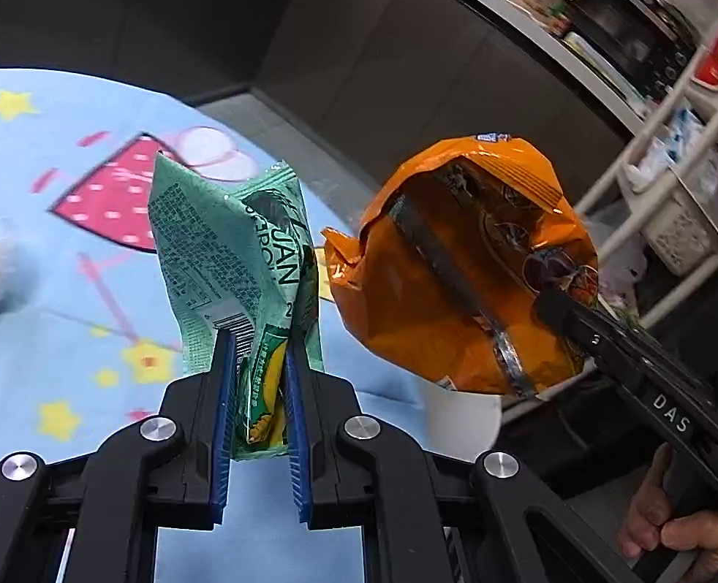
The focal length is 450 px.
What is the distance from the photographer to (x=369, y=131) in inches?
56.62

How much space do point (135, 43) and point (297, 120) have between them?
2.408ft

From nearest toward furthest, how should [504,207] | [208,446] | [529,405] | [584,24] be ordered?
[208,446] → [504,207] → [529,405] → [584,24]

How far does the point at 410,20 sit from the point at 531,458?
1.231m

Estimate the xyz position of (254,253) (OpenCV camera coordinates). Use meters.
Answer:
(-0.026, -0.010, 0.110)

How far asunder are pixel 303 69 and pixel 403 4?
0.433 m

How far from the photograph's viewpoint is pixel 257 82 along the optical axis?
150.7cm

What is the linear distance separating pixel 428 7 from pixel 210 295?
1.332 metres

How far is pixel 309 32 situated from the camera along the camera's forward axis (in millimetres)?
1319

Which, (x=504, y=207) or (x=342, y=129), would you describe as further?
(x=342, y=129)

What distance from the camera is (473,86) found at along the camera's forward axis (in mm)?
1208

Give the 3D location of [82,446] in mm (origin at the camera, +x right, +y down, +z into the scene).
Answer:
(-138, 86, 192)

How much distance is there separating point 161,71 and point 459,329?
1166mm

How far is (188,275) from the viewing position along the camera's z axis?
11.5 cm

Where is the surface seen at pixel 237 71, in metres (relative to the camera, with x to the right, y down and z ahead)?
(-0.397, -0.761, 1.376)

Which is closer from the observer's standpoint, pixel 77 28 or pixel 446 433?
pixel 446 433

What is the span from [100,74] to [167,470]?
110.5cm

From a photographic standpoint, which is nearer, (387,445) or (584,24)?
(387,445)

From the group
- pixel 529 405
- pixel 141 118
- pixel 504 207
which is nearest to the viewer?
pixel 504 207

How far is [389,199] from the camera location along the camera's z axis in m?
0.183

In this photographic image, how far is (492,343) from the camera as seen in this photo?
239 millimetres

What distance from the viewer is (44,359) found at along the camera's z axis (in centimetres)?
20.3

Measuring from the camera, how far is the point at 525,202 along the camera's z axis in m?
0.184
